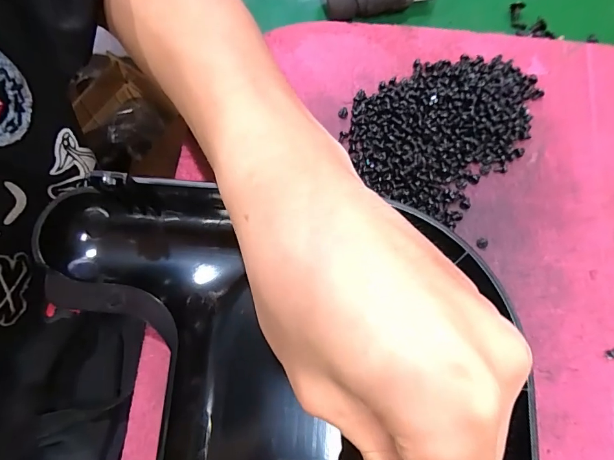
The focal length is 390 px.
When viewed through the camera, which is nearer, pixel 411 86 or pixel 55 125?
pixel 411 86

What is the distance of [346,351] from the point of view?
10.4 centimetres

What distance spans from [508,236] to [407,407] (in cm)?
15.0

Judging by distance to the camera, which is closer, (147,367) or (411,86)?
(147,367)

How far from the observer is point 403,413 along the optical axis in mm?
94

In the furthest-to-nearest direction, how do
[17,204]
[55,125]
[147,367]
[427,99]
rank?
1. [17,204]
2. [55,125]
3. [427,99]
4. [147,367]

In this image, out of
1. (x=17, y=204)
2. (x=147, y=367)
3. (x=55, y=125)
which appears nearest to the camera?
(x=147, y=367)

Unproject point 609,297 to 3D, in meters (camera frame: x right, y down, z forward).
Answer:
(0.153, 0.034, 0.205)

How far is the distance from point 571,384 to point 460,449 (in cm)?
14.0

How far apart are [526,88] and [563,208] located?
71 mm

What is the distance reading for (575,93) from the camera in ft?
0.769

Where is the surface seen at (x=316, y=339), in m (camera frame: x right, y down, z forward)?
(0.002, 0.031, 0.110)

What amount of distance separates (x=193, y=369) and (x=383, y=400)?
119 mm

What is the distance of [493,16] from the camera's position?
0.846 feet

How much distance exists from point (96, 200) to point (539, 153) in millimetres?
234

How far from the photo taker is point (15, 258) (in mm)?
290

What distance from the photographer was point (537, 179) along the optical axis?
0.220 meters

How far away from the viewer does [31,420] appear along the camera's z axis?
308 mm

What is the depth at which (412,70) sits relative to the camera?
0.758 feet

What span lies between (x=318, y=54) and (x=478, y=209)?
0.128 meters

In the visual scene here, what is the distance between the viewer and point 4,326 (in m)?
0.297

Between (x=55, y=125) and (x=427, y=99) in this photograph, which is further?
(x=55, y=125)

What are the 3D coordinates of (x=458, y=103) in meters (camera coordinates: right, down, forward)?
(0.082, -0.069, 0.216)
